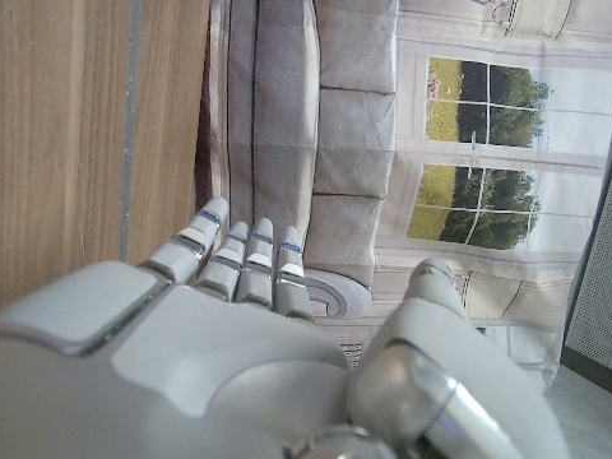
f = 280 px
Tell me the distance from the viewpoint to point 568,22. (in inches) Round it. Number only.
22
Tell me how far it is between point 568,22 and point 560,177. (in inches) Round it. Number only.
11
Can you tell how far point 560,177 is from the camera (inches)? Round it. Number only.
23
